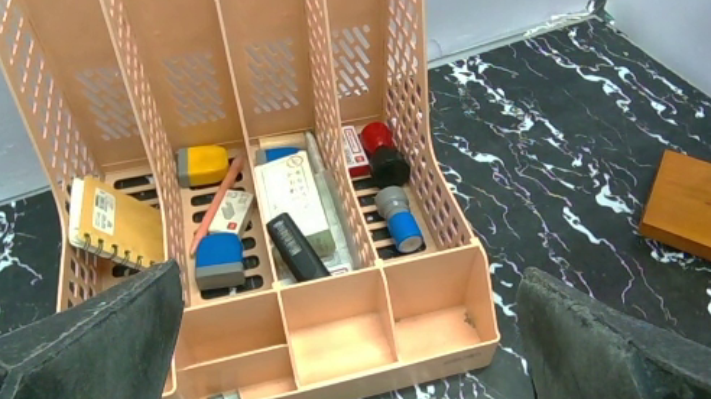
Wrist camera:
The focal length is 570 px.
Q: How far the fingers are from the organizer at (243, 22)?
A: It measures 44.1 centimetres.
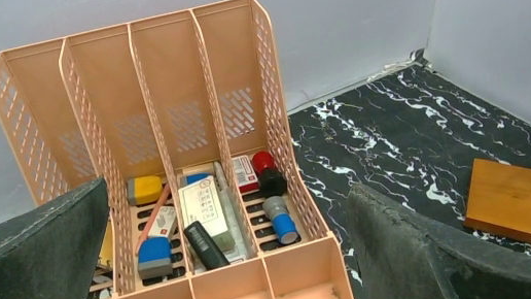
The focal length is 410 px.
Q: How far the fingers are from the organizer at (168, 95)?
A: It measures 44.5 centimetres.
